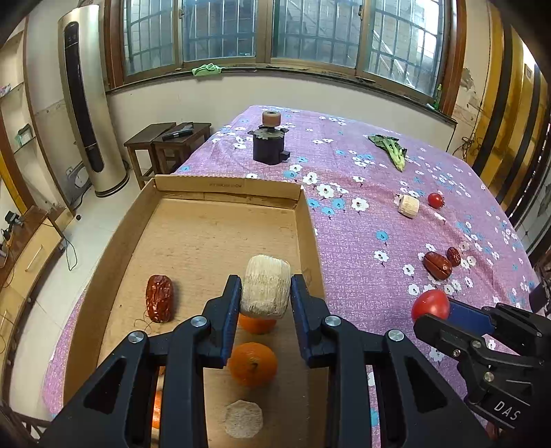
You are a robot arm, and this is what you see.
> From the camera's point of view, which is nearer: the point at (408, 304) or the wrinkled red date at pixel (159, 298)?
The wrinkled red date at pixel (159, 298)
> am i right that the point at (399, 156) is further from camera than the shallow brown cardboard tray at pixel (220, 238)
Yep
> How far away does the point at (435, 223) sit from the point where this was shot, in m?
0.276 m
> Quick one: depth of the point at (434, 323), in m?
0.089 m
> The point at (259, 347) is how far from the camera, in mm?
139 mm
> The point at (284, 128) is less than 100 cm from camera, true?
Yep
